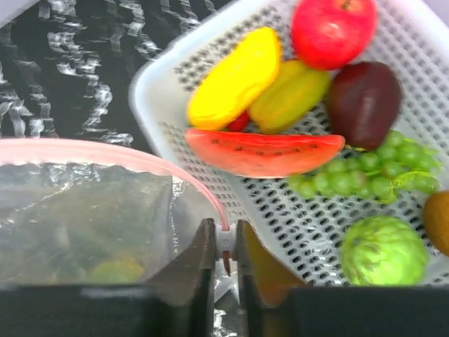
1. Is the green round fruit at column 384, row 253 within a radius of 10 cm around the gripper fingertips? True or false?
False.
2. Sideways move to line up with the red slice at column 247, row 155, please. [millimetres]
Right: 19 mm.
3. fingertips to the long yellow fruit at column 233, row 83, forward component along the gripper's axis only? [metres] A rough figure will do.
0.20 m.
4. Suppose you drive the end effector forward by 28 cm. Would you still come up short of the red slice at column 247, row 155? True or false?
False.
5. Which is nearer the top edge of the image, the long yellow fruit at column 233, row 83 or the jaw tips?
The long yellow fruit at column 233, row 83.
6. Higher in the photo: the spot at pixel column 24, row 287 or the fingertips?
The fingertips.
